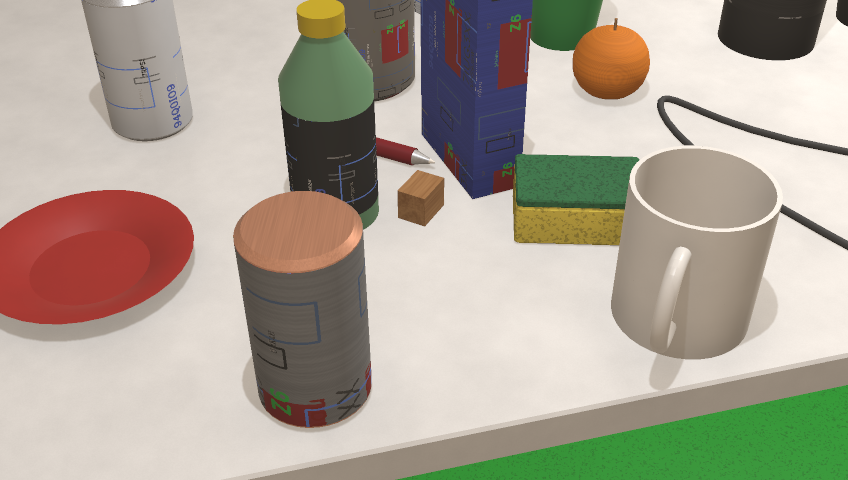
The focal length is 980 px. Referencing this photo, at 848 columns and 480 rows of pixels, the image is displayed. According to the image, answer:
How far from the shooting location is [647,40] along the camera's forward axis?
918 millimetres

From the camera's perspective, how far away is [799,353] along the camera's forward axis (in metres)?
0.59

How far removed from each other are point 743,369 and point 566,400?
4.37 inches

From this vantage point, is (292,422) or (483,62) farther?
(483,62)

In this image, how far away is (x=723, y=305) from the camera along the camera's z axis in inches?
22.22

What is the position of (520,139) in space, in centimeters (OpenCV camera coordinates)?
(7.0, -7.2, 70.4)

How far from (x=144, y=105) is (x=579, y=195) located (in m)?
0.35

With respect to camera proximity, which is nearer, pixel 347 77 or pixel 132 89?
pixel 347 77

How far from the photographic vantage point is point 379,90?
2.692 feet

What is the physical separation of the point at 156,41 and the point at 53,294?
0.21 m

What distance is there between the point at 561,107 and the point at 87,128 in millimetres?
393

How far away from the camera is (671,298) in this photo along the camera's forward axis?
0.53 metres

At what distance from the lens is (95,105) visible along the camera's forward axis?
0.83 m

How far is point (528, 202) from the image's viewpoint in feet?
2.15

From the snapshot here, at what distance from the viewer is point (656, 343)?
543 mm

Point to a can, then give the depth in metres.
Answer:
(306,306), 0.489 metres

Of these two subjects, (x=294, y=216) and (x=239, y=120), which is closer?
(x=294, y=216)

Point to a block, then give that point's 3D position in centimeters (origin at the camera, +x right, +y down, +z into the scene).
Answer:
[420,198], at (-0.2, -2.9, 68.2)

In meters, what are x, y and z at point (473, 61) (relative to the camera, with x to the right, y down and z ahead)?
(0.033, -0.119, 0.654)
